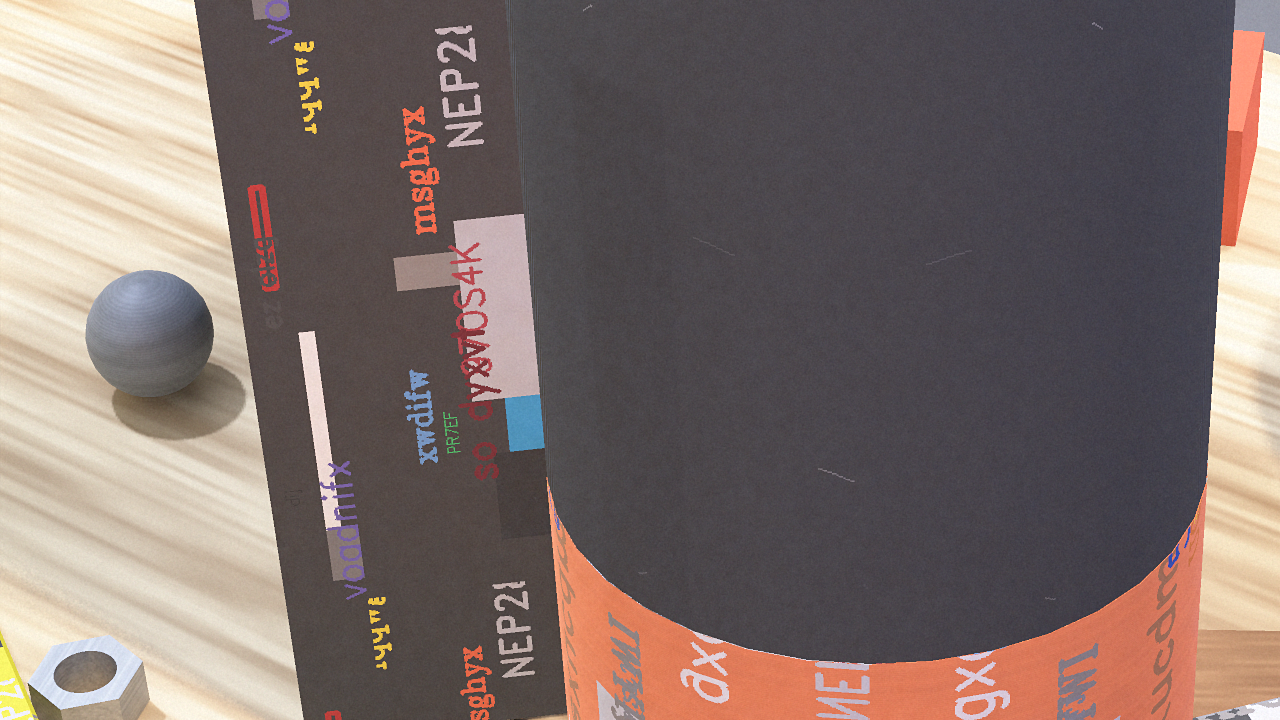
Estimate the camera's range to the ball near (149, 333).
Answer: 70.4 centimetres
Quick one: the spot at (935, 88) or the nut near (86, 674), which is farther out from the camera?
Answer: the nut near (86, 674)
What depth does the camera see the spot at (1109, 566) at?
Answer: 40.8 centimetres
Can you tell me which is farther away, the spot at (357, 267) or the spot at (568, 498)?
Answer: the spot at (357, 267)
